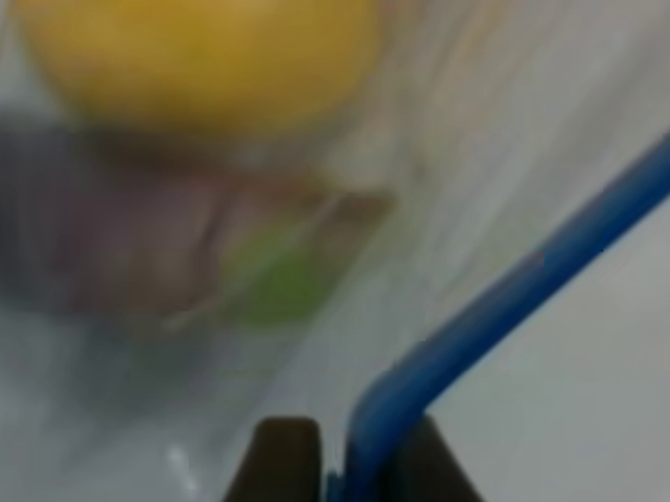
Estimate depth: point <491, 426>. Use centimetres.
22cm
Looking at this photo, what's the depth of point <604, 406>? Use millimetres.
210mm
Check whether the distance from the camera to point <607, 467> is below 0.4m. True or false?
true
